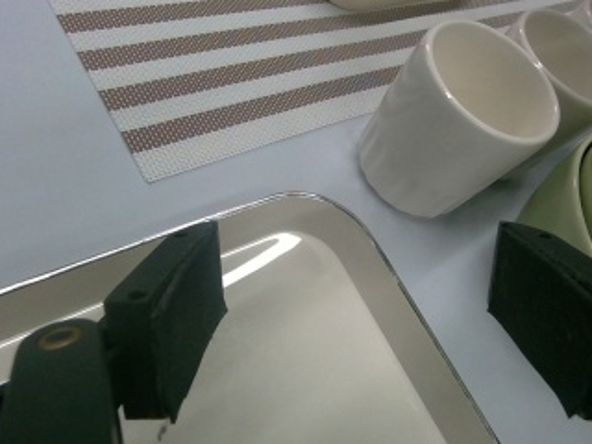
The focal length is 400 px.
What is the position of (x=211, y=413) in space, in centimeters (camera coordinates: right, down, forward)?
(-2.8, 6.3, 13.4)

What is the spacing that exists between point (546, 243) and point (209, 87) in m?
0.16

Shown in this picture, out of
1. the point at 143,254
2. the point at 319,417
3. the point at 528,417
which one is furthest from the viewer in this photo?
the point at 528,417

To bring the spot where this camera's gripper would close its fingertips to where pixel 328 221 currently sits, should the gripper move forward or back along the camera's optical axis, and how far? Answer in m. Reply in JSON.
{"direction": "forward", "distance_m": 0.047}

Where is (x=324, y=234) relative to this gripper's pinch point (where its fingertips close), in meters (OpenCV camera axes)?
(-0.004, -0.003, 0.051)

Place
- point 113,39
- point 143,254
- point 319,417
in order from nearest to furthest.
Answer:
point 143,254 < point 319,417 < point 113,39

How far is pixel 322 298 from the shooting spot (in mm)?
161

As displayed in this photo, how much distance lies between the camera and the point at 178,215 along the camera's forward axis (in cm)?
16.1

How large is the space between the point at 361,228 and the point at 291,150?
5.8cm

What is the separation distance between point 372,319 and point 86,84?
0.509ft

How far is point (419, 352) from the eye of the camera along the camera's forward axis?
149 millimetres

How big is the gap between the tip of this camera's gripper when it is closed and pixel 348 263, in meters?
0.05

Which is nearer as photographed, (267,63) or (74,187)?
(74,187)

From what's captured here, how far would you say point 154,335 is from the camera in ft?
0.22

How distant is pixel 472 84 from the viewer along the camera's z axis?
177mm

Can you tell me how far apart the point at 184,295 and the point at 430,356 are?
4.06 inches

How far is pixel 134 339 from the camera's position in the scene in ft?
0.23

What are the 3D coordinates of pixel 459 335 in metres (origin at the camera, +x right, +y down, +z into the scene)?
(0.073, 0.051, 0.174)

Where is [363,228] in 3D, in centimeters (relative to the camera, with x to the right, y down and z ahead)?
(2.6, 0.2, 15.5)

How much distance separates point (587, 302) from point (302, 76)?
183mm

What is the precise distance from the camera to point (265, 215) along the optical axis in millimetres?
153

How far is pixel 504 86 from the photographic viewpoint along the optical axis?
0.560 ft

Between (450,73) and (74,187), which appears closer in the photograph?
(74,187)

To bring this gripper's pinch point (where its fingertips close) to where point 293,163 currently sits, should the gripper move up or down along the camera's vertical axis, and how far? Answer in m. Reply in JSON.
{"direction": "up", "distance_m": 0.035}

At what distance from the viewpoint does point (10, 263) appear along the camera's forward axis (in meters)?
0.14
